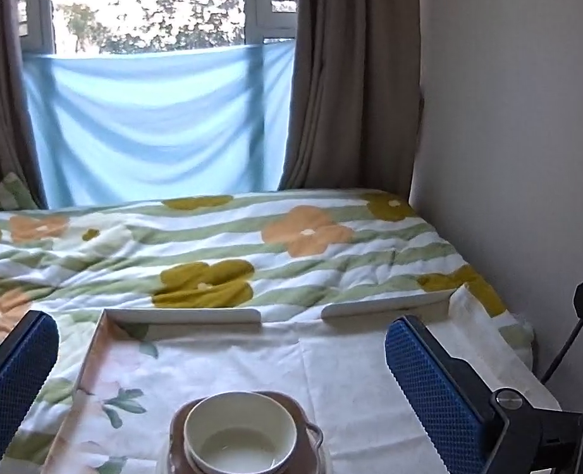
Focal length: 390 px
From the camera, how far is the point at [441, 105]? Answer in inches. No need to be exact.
53 in
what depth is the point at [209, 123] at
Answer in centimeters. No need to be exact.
158 cm
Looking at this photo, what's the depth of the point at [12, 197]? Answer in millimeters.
1337 mm
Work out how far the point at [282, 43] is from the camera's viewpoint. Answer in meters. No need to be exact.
1.51 m
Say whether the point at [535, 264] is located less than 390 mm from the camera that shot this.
No
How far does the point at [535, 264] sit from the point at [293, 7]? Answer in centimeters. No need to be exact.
139 cm
